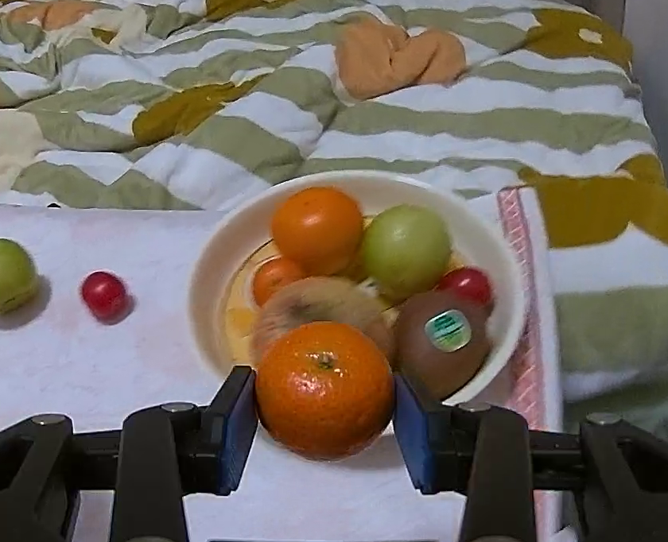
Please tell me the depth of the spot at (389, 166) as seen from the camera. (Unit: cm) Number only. 76.4
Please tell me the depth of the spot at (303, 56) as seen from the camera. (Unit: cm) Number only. 86.6
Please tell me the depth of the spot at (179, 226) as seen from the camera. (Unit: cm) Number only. 43.9
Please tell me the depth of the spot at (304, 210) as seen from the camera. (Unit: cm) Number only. 36.4
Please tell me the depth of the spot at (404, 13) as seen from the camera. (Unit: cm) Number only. 108.5
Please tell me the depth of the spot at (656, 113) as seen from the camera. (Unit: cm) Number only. 105.1
